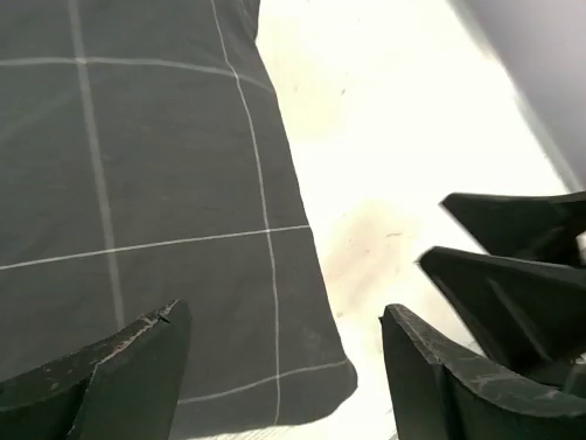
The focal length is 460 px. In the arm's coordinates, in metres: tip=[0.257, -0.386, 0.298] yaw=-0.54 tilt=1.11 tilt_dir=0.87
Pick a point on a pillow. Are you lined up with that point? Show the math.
Pillow: pixel (116, 177)
Spot straight below the gripper: (232, 327)
Offset right in the image ≈ -0.067 m
Offset up in the image ≈ 0.075 m
Image right, in the arm's axes = (cos(yaw), sin(yaw)) = (cos(-0.54), sin(-0.54)) = (0.858, -0.514)
Image up, in the arm's axes = (-sin(yaw), cos(yaw)) = (0.514, 0.858)
Move = offset right × image right + offset up × image up = -0.067 × (0.858, -0.514) + 0.075 × (0.514, 0.858) = (-0.019, 0.099) m
New position = tip + move = (0.257, -0.386) + (-0.019, 0.099) = (0.238, -0.287) m
Distance to move = √((-0.019)² + 0.099²) = 0.101 m
Lined up (within 0.02 m)? 0.101 ≥ 0.02, so no
